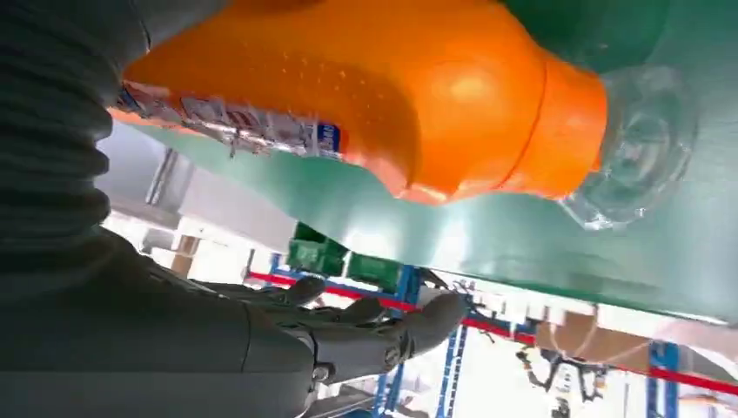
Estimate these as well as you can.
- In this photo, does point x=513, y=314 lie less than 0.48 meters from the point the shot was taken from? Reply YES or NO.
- NO.
